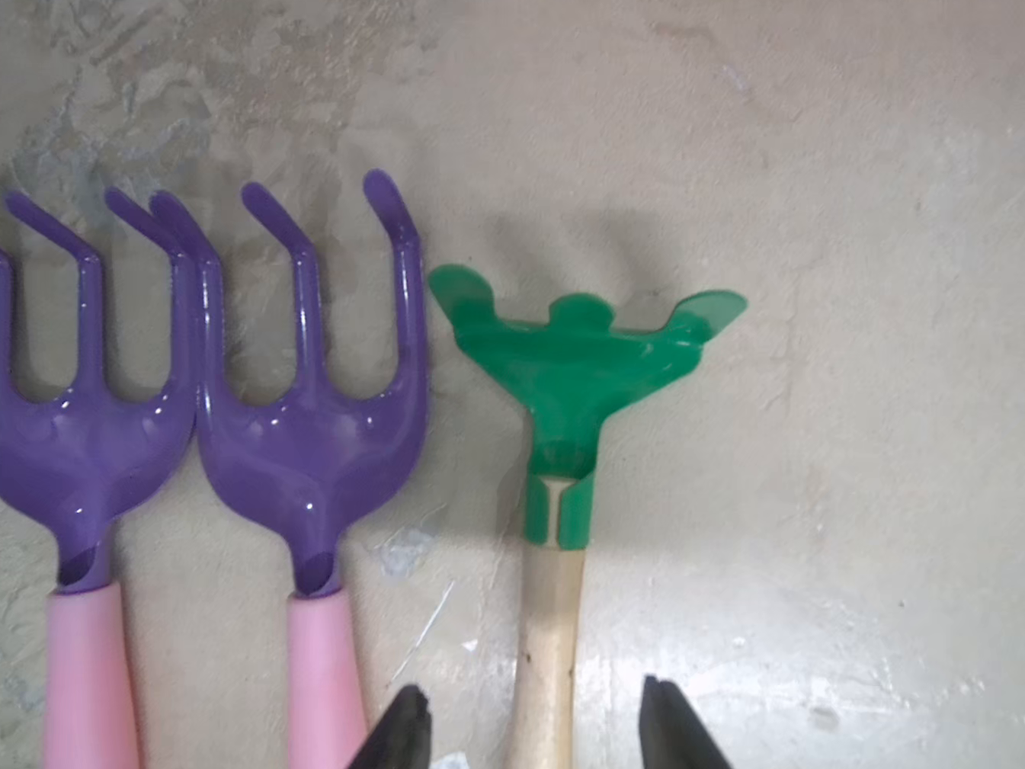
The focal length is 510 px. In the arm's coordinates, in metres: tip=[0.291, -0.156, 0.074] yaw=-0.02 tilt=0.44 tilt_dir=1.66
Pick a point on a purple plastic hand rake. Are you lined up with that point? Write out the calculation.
Purple plastic hand rake: at (82, 456)
Going straight down, the gripper lands at: (549, 618)
Offset right in the image ≈ -0.144 m
Offset up in the image ≈ 0.038 m
Image right, in the arm's axes = (cos(yaw), sin(yaw)) = (cos(-0.02), sin(-0.02)) = (1.000, -0.020)
Image up, in the arm's axes = (-sin(yaw), cos(yaw)) = (0.020, 1.000)
Move = offset right * image right + offset up * image up = -0.144 * (1.000, -0.020) + 0.038 * (0.020, 1.000) = (-0.143, 0.041) m
Goal = tip + move = (0.291, -0.156) + (-0.143, 0.041) = (0.148, -0.115) m
Length of the move = sqrt((-0.143)^2 + 0.041^2) = 0.149 m
Lined up (within 0.02 m)? 0.149 >= 0.02, so no
